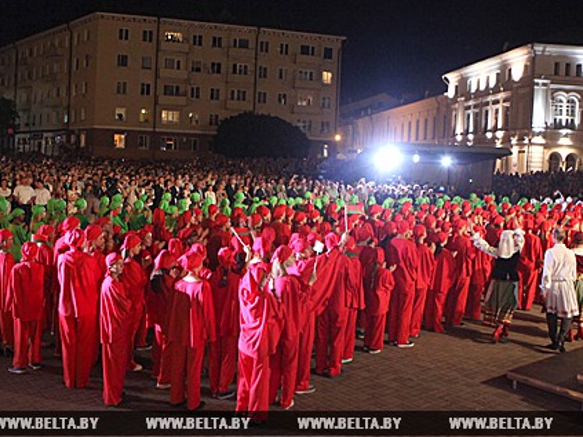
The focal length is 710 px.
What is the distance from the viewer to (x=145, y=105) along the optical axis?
209ft

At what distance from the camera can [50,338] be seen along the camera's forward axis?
10.8 m

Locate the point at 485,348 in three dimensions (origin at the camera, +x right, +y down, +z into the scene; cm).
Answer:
(302, 201, 1122)

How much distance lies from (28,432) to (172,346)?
169cm

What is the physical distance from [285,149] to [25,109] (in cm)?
3407

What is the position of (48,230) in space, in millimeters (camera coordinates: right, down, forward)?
(-3242, 166, 9458)

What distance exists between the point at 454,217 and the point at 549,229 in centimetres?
212

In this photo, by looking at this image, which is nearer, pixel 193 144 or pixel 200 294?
pixel 200 294

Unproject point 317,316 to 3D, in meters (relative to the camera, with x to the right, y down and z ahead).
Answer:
(0.34, 1.29, 9.45)

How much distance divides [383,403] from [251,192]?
1841cm

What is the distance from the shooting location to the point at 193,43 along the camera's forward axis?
65379mm

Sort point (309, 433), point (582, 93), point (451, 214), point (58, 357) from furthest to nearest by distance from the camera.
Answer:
point (582, 93), point (451, 214), point (58, 357), point (309, 433)

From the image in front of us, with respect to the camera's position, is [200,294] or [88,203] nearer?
[200,294]

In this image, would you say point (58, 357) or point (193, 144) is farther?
point (193, 144)

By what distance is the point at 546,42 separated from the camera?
190 ft

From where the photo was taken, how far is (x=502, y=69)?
6402 cm

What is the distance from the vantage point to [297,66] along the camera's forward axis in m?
69.0

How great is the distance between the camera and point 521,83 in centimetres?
5958

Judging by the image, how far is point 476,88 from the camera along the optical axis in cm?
6922

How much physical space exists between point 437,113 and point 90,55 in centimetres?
3698

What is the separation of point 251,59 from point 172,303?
203 ft

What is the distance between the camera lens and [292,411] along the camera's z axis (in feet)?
26.4

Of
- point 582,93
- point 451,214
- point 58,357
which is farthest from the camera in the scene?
point 582,93
